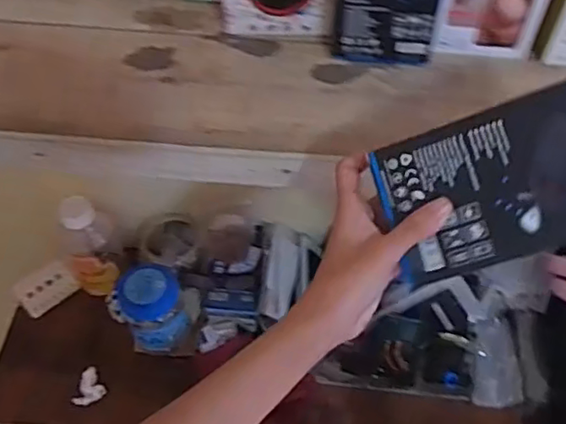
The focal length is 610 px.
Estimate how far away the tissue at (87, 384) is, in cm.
103.3
